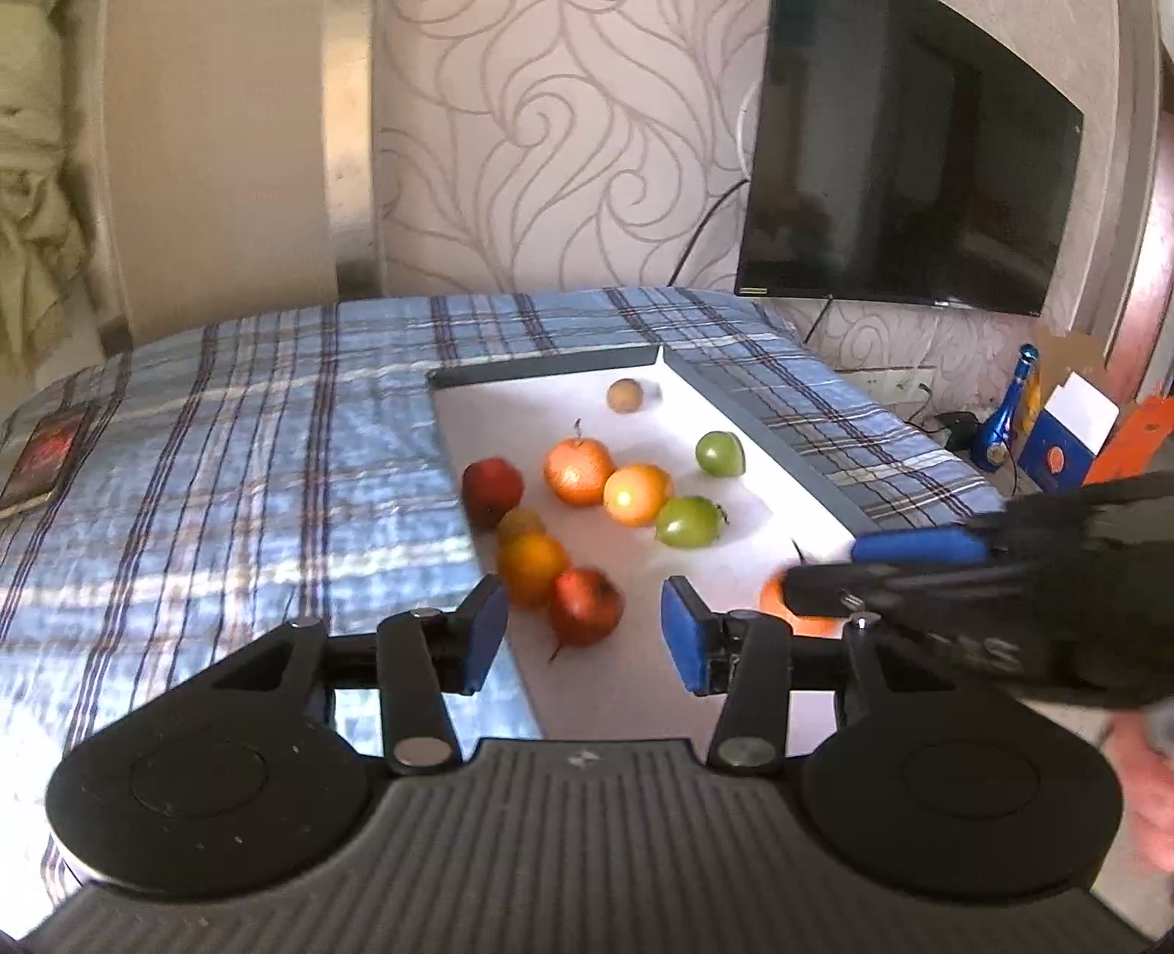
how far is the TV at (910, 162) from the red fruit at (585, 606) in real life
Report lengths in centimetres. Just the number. 83.2
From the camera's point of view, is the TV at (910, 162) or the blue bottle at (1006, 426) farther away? blue bottle
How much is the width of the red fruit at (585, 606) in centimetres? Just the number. 3.0
